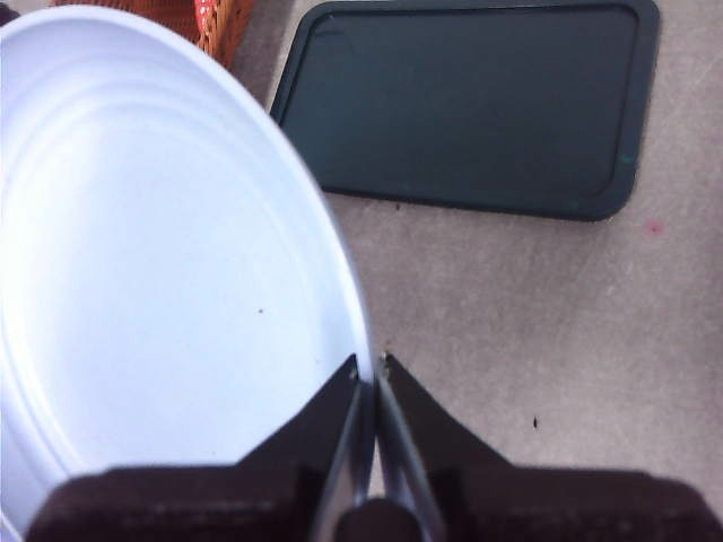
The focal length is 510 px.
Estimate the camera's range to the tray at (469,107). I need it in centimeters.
about 35.9 cm

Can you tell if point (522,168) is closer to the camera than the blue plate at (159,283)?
no

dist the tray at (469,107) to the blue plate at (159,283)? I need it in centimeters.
about 26.2 cm

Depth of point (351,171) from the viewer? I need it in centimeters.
about 37.4 cm

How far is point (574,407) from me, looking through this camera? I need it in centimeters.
about 28.7 cm

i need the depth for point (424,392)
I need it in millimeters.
about 107 mm

